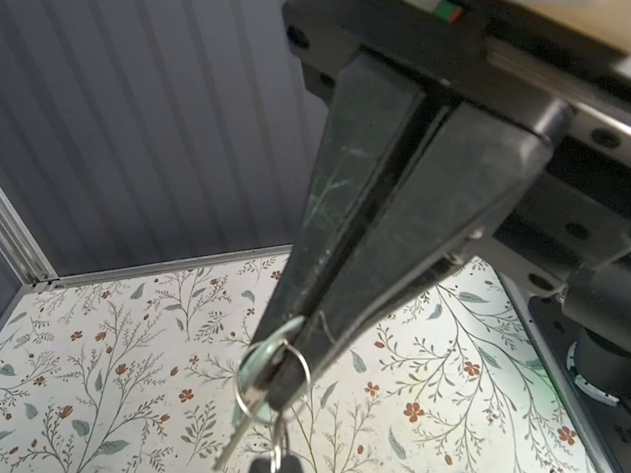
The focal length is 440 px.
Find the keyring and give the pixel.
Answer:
[279,430]

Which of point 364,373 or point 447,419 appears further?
point 364,373

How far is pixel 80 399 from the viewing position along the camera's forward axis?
0.51 m

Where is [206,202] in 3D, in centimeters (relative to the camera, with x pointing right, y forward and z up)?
(-17.5, 68.4, 5.0)

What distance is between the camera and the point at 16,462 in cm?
46.2

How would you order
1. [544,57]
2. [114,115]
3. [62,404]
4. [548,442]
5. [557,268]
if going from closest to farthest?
1. [544,57]
2. [557,268]
3. [548,442]
4. [62,404]
5. [114,115]

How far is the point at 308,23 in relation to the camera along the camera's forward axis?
11.2cm

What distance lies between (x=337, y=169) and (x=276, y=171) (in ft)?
1.84

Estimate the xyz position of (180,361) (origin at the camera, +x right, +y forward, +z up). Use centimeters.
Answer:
(-16.9, 53.6, -14.4)

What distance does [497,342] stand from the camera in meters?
0.50

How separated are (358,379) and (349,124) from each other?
0.42 m

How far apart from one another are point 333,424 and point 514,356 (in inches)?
7.82

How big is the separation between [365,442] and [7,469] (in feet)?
1.28

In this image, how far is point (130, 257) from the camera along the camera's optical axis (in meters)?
0.75

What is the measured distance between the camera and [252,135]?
621 millimetres

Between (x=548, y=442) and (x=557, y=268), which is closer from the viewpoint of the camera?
(x=557, y=268)

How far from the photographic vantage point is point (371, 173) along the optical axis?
101 millimetres

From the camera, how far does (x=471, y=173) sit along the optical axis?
0.310 ft
